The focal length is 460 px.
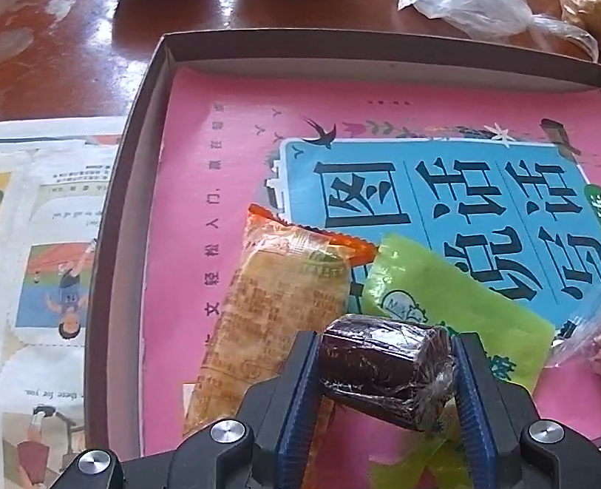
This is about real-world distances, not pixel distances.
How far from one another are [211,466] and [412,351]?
2.13 inches

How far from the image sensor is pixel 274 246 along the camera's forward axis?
154 millimetres

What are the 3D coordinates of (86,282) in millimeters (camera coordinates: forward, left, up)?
(180, 92, -17)

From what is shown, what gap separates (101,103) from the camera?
0.815 feet

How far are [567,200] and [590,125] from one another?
7.8cm

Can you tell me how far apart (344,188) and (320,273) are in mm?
68

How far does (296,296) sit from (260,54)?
153 millimetres

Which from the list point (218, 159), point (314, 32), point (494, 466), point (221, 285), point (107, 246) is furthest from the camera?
point (314, 32)

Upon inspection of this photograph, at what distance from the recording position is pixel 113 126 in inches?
9.31

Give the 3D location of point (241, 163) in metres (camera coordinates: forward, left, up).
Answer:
(0.207, 0.028, 0.036)

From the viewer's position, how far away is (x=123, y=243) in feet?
0.529

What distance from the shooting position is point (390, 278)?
15.5 centimetres

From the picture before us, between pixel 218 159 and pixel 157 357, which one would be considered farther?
pixel 218 159

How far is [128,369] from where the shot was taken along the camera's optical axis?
144 mm

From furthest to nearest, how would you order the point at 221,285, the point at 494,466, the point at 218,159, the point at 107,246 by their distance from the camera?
the point at 218,159
the point at 221,285
the point at 107,246
the point at 494,466

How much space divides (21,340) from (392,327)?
0.493ft

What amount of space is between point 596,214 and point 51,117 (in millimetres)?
317

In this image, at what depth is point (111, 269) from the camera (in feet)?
0.488

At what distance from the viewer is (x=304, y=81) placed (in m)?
0.244

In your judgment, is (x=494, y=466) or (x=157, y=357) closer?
(x=494, y=466)

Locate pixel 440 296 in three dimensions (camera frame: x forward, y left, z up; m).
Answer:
(0.159, -0.050, -0.019)

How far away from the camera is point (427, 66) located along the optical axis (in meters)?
0.249
